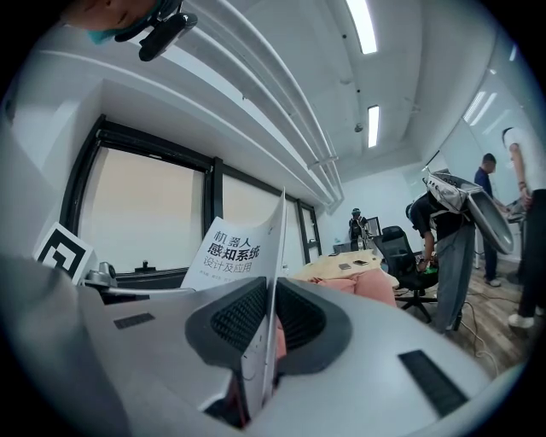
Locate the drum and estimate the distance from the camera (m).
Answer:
I can't spot any drum.
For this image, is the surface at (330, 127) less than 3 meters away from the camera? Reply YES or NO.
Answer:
YES
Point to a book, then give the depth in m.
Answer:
(235, 253), 0.164 meters
